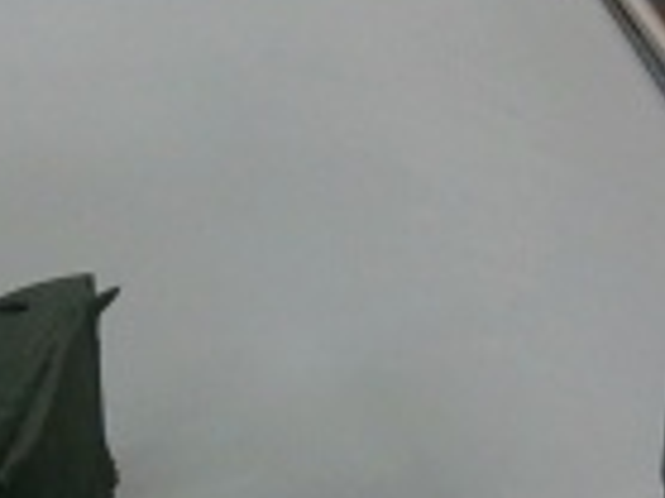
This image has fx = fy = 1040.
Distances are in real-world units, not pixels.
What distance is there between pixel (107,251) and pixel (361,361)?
The distance is about 3.7 cm.
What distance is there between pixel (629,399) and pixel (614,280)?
The distance is about 2.4 cm.
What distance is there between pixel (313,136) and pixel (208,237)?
The distance is about 3.1 cm.
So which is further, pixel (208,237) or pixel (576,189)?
Pixel (576,189) is farther.
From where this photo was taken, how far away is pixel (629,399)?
It's about 16.2 cm away.
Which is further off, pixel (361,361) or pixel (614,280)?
pixel (614,280)
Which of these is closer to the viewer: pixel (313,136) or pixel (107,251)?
That would be pixel (107,251).
